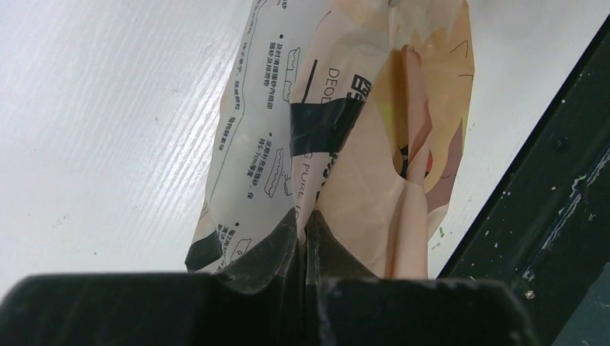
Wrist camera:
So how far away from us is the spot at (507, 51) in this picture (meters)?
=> 0.252 m
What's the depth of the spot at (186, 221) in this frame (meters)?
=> 0.245 m
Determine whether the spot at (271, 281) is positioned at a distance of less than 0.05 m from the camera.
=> no
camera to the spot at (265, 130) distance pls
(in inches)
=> 6.3 in
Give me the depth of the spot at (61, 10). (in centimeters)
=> 21.4 cm
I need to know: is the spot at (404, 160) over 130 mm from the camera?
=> yes
